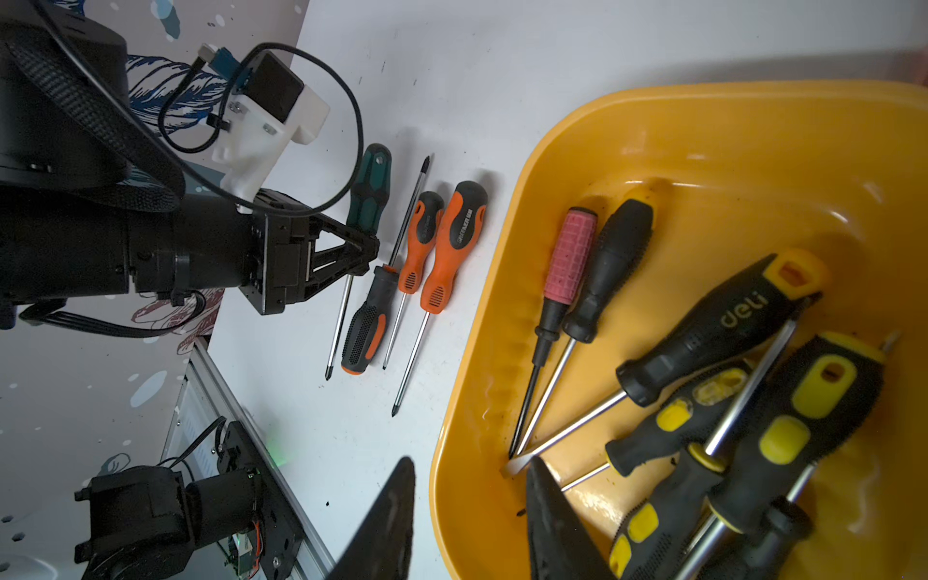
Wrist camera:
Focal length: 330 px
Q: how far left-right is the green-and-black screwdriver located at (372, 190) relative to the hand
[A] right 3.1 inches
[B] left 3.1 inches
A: B
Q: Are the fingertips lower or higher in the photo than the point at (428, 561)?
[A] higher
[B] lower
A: A
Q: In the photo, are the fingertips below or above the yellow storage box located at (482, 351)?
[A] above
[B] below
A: B
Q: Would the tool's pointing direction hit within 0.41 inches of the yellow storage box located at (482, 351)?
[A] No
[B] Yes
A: A
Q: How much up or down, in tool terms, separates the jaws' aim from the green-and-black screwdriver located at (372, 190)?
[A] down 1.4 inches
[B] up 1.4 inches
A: B
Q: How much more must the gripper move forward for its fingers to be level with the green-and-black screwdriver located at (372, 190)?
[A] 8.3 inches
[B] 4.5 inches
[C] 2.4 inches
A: A
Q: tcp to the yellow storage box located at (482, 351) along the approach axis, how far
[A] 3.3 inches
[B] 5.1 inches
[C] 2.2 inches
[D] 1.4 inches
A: A
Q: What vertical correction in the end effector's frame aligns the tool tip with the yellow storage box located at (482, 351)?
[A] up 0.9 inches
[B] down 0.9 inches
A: B
